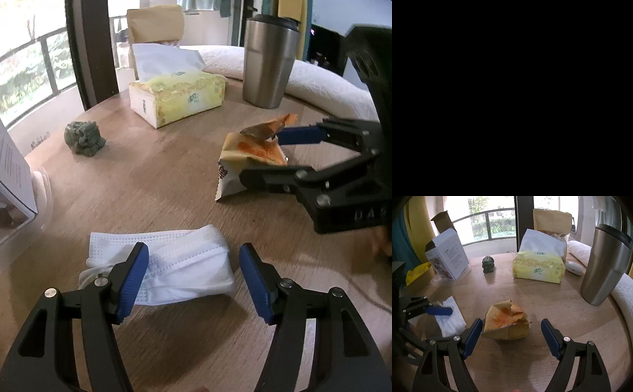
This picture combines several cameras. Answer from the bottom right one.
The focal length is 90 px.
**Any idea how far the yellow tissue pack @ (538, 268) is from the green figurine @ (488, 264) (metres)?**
0.130 metres

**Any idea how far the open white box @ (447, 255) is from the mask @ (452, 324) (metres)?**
0.187 metres

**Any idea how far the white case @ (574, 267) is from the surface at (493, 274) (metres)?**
0.234 metres

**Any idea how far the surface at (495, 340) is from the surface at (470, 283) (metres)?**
0.162 metres

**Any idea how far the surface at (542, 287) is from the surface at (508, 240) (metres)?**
1.688 metres

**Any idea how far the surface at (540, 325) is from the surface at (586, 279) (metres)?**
0.141 metres

